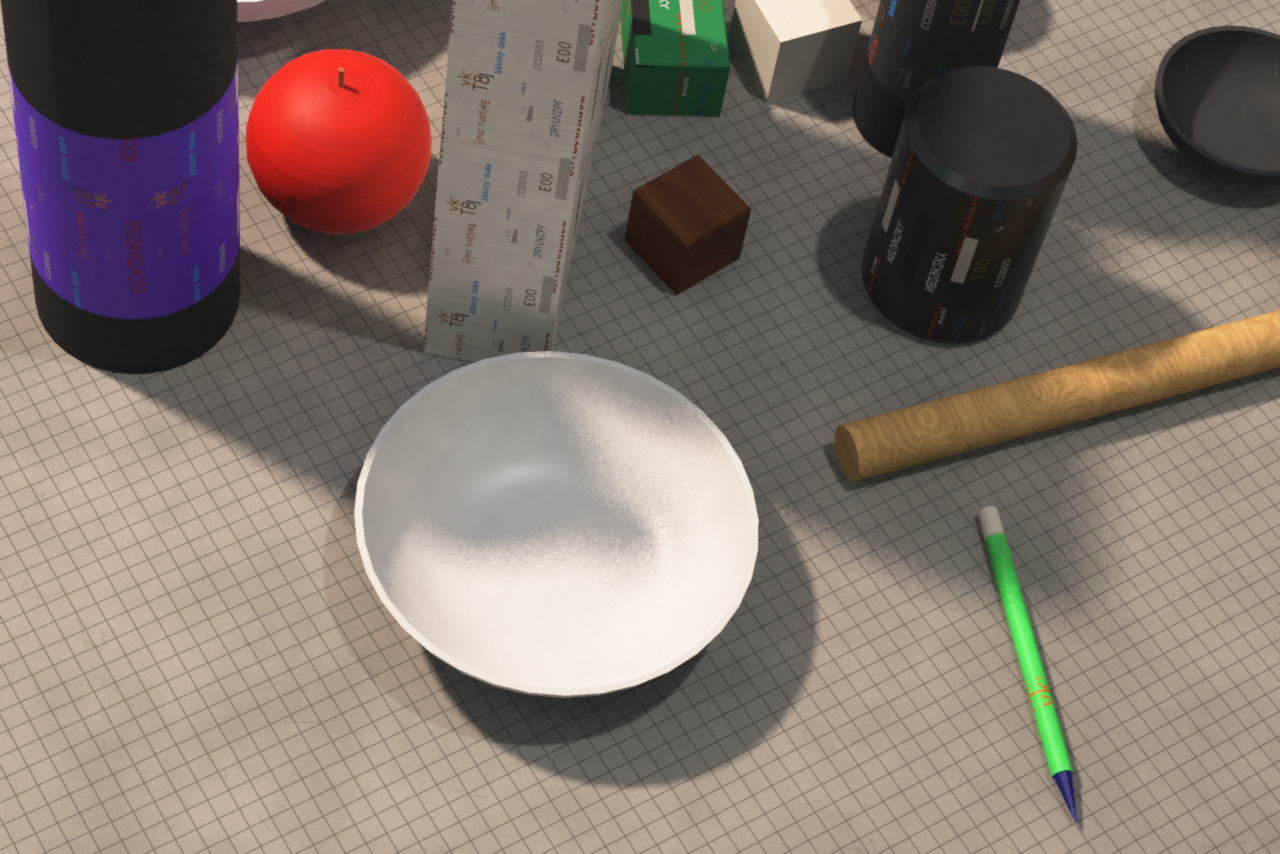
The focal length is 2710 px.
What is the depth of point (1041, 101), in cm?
115.3
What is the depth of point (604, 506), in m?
1.139
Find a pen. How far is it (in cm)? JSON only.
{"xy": [1028, 654], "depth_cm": 111.7}
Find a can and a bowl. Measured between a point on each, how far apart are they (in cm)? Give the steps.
Can: at (967, 203), depth ~ 112.9 cm
Bowl: at (1224, 102), depth ~ 131.0 cm
Offset in the image plane ~ 15.9 cm
Depth offset = 131.0 - 112.9 = 18.1 cm
Straight-line distance = sqrt(offset in the image plane**2 + depth offset**2) = sqrt(15.9**2 + 18.1**2) = 24.1 cm
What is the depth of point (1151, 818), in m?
1.091
